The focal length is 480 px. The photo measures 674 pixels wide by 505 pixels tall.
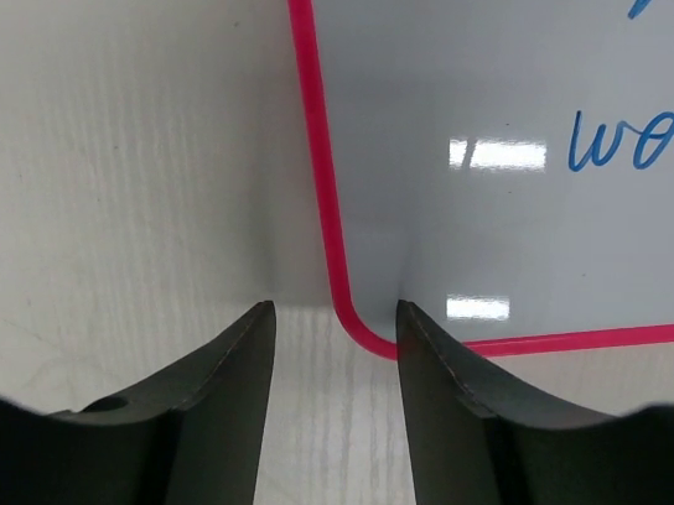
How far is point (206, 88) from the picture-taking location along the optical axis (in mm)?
139

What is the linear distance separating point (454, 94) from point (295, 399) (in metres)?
0.12

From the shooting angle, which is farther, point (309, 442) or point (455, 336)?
point (309, 442)

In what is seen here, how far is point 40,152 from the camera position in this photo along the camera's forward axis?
149 mm

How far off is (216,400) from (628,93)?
0.434ft

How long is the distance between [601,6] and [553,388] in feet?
0.39

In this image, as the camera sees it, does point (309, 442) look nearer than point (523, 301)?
No

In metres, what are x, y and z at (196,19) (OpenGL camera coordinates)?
(-0.039, 0.064, -0.133)

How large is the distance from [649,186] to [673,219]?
0.01 metres

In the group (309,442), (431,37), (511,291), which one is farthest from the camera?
(309,442)

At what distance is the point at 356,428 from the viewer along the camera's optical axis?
179 millimetres

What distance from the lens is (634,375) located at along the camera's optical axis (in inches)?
6.46

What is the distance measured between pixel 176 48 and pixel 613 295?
0.500ft

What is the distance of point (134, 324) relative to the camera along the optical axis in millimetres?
168

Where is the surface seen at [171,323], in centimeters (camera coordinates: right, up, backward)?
(-5.7, -2.5, -16.7)

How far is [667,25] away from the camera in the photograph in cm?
12.6

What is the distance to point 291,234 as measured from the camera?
0.502 ft

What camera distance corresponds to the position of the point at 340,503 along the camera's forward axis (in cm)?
19.3

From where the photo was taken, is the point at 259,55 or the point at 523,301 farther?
the point at 523,301

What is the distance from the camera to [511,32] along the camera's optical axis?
0.423 feet

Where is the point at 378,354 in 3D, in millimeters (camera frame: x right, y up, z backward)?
(14, -35, -166)

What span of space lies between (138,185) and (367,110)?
0.244ft

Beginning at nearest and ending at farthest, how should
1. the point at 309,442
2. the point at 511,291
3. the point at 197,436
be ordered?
the point at 197,436
the point at 511,291
the point at 309,442
